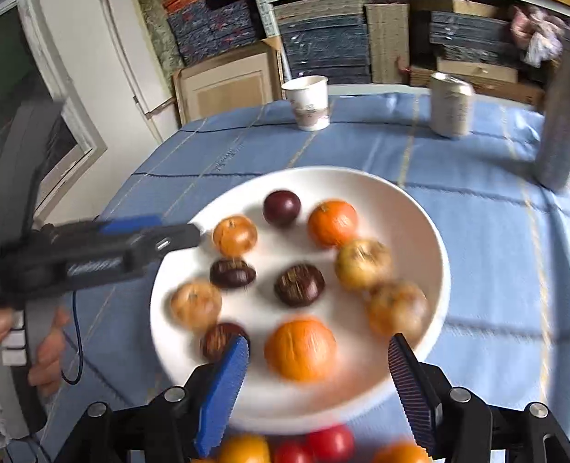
**Question:** Estimate depth: pixel [480, 213]. Answer in millimetres. No need to be exact.
**Answer:** ~246 mm

**Question:** How far back from the lens is pixel [279, 198] (millimetres)? No need to be exact.
**Answer:** ~277 mm

**Question:** What depth does the camera see pixel [146, 360] at (millimetres)? No need to be exact.
**Answer:** ~240 mm

